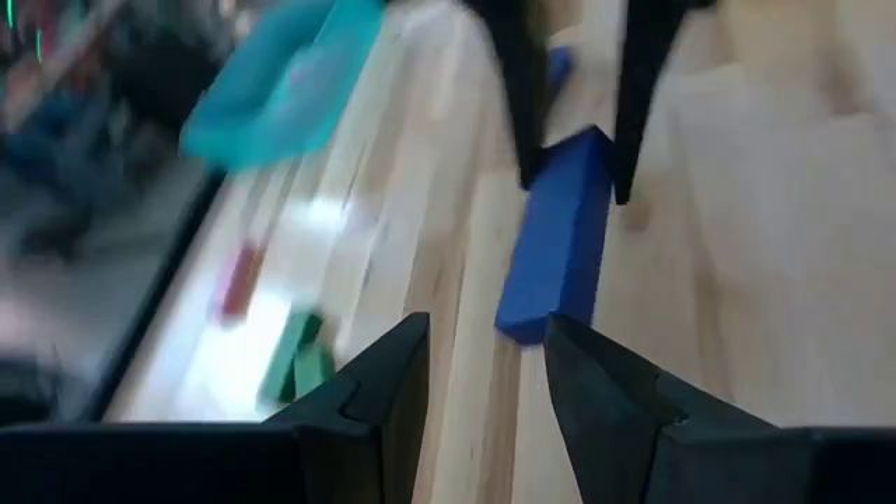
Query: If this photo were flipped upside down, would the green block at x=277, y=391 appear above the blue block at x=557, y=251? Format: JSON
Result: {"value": "yes"}
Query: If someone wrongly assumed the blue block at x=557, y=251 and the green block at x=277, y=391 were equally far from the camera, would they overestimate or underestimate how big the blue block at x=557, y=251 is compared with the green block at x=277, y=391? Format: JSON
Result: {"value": "overestimate"}
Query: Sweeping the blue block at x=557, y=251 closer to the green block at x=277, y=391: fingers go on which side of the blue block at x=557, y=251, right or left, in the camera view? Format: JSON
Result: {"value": "right"}
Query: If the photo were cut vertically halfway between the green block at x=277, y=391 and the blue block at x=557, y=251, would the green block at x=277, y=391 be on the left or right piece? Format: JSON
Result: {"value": "left"}
